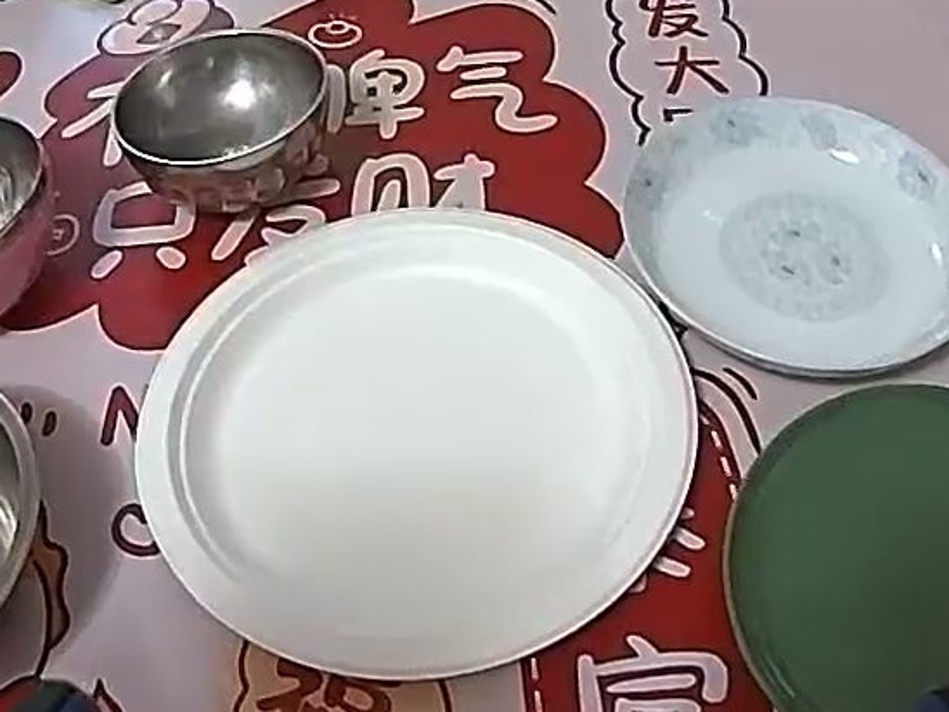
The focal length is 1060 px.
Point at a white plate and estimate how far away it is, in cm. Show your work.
Location: (414, 442)
Edge pixels: (132, 445), (697, 445)
Apparent size = 697 - 132 = 565 px
True size ≈ 23.1 cm
Distance from the camera = focal length · true size / apparent size = 1060 · 23.1 / 565 = 43.3 cm
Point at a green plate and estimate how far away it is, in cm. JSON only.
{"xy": [937, 565], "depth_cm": 38.7}
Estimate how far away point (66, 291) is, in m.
0.500
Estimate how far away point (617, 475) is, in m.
0.421
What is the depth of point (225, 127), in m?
0.524
